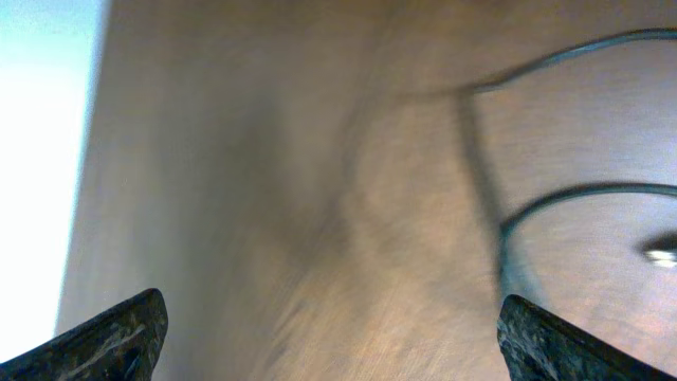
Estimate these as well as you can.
Q1. Estimate depth: point [232, 201].
A1. The depth is 37.2 centimeters.

Q2. Figure out whether point [305, 115] or point [126, 269] is nearer the camera.
A2. Point [305, 115].

Q3. Of point [440, 18] and point [97, 179], which has the smaller depth?
A3. Point [440, 18] is in front.

Q4. What depth would a depth sensor at the camera report for point [415, 323]?
A4. It's 28.5 centimeters away.

Q5. What is the depth value of point [495, 108]?
A5. That's 24.6 centimeters.

Q6. How much distance lies between point [232, 201] and point [495, 108], point to point?
A6. They're about 26.9 centimeters apart.

Q7. In the actual world, point [415, 323] is how far from point [305, 115]?
A7. That's roughly 20.6 centimeters.

